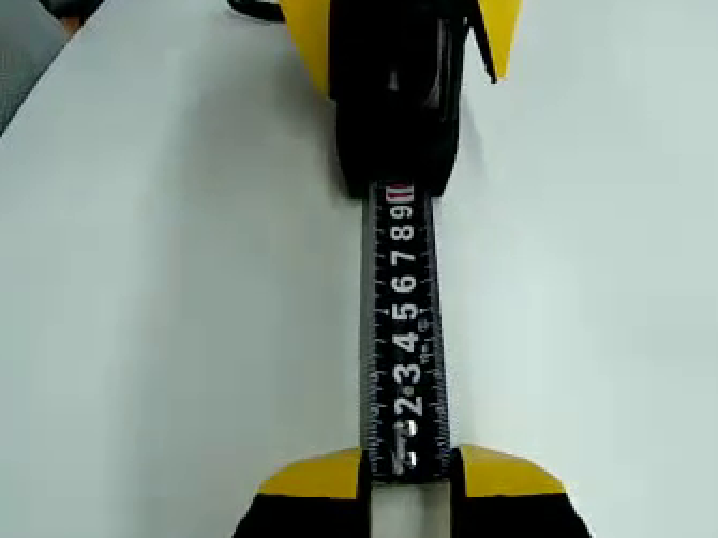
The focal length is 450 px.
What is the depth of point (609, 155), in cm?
19.3
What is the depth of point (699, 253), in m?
0.162
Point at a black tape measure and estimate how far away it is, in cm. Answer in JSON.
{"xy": [404, 442], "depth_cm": 11.2}
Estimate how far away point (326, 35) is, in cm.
15.0
